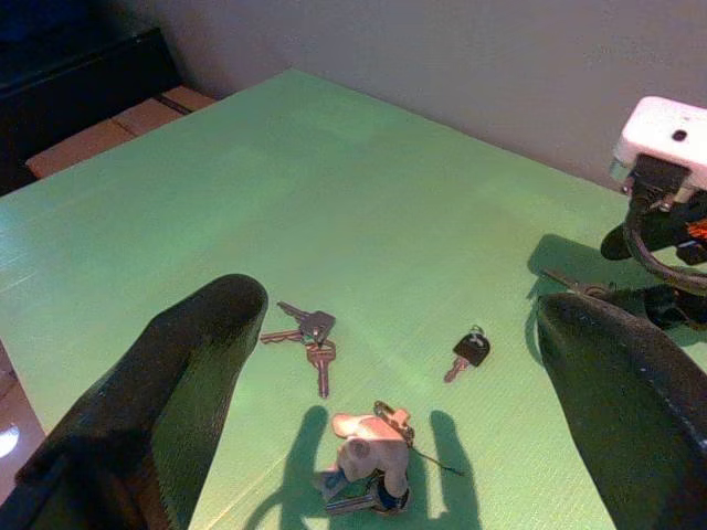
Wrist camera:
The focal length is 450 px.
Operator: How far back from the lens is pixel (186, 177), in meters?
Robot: about 0.472 m
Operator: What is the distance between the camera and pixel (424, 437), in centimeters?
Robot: about 26.3 cm
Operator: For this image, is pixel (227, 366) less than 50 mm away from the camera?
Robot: no
